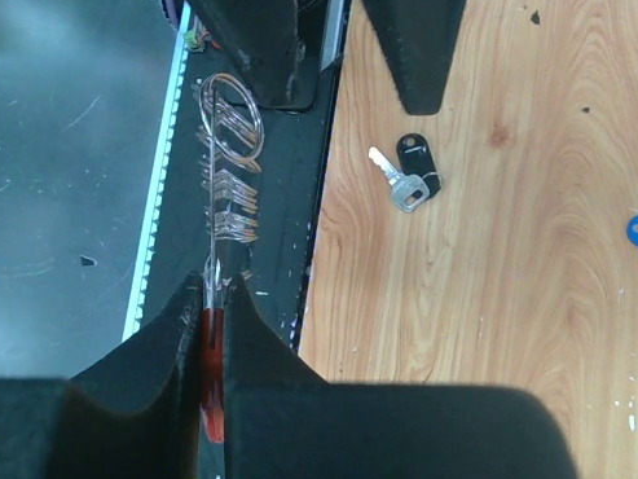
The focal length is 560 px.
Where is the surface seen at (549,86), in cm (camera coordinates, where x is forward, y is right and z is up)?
(40.3, 15.7, 10.6)

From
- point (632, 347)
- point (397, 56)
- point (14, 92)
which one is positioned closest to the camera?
point (397, 56)

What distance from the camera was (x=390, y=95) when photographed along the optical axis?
1.354 feet

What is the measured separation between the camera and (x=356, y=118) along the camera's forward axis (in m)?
0.413

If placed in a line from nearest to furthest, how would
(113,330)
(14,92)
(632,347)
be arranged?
1. (632,347)
2. (113,330)
3. (14,92)

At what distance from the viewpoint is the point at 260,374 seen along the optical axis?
0.268 ft

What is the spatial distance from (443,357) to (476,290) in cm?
5.1

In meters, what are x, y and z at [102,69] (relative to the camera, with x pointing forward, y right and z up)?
(0.435, -0.179, 0.141)

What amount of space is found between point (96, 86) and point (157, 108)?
2.32 inches

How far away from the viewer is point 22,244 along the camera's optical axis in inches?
16.76

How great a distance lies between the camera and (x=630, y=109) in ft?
1.302

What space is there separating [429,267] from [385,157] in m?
0.083

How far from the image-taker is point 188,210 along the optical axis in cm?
41.5

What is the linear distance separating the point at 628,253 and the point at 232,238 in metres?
0.338

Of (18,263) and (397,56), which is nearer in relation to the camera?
(397,56)

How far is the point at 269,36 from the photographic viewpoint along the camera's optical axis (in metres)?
0.137

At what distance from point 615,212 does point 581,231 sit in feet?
0.078

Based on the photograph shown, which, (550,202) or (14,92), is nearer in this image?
(550,202)

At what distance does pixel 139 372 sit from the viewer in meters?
0.079

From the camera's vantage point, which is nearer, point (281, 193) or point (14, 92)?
point (281, 193)

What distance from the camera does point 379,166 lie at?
0.407 meters

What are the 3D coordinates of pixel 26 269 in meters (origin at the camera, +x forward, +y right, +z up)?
(0.424, -0.237, -0.025)

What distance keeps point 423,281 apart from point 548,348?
0.286 ft
